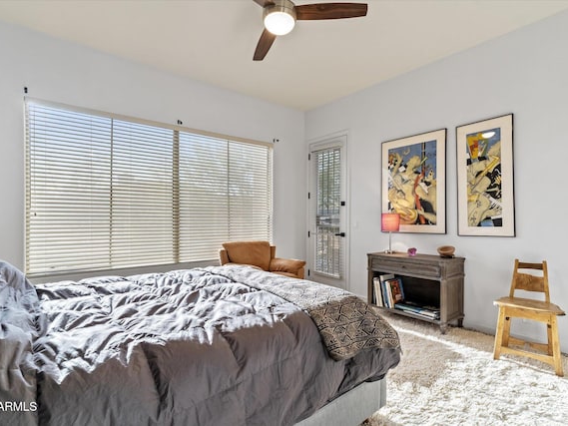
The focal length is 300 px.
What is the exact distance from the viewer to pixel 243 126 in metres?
4.45

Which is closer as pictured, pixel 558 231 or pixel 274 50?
pixel 558 231

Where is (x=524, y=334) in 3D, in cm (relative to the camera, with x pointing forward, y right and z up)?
(279, 222, -112)

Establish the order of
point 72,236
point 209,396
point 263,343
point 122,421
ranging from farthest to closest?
point 72,236 > point 263,343 > point 209,396 > point 122,421

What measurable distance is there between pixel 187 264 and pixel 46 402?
10.4 feet

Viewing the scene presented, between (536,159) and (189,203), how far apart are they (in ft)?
12.3

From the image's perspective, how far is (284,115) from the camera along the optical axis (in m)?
4.91

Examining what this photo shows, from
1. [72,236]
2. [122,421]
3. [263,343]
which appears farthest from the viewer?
[72,236]

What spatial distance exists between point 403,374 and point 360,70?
3.25 m

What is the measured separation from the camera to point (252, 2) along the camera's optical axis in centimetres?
251

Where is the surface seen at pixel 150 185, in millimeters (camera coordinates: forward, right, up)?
(3661, -1615, 338)

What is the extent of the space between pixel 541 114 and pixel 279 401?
324 centimetres

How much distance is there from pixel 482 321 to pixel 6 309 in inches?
146

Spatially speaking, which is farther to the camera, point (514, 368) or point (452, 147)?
point (452, 147)

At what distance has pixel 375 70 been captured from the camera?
366 cm

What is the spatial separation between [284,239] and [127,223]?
2.30m

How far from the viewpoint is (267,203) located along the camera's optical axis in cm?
473

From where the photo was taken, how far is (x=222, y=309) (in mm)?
1501

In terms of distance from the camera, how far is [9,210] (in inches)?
112

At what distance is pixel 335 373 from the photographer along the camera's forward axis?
1.38 m

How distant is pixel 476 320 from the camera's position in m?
3.11

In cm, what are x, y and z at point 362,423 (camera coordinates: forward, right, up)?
(169, 44, -117)

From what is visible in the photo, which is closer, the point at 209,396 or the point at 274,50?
the point at 209,396
